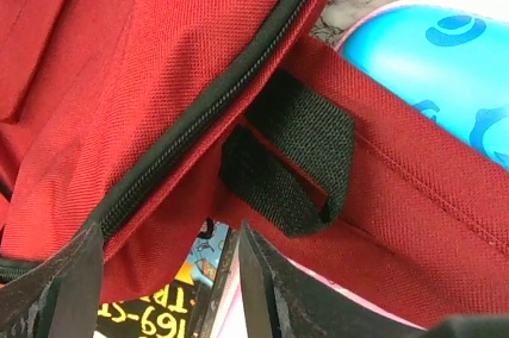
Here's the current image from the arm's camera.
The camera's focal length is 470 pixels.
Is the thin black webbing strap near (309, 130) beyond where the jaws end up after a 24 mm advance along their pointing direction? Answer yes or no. yes
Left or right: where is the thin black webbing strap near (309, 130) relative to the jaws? Right, judging by the image.
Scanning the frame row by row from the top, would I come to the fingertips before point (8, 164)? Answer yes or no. No.
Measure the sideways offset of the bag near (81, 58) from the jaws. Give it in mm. About 56 mm left.
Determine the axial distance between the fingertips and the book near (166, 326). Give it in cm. About 2.9 cm, forward only.
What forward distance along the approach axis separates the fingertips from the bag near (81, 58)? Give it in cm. Still 14.9 cm.
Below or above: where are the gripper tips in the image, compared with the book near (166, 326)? The gripper tips appear above the book near (166, 326) in the image.
